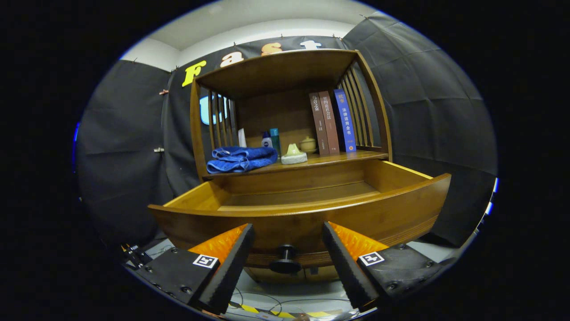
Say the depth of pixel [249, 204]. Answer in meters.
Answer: The depth is 0.423 meters.
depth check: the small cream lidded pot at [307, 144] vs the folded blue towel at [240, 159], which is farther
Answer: I'd go with the small cream lidded pot.
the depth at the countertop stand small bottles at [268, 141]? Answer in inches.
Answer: Looks like 25.2 inches.
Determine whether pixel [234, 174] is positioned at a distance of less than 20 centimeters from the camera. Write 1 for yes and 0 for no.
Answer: 0
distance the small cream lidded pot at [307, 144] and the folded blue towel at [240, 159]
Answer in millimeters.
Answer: Roughly 295 millimeters in a straight line.
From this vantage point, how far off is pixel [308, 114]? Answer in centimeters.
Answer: Estimated at 65.2 centimeters.
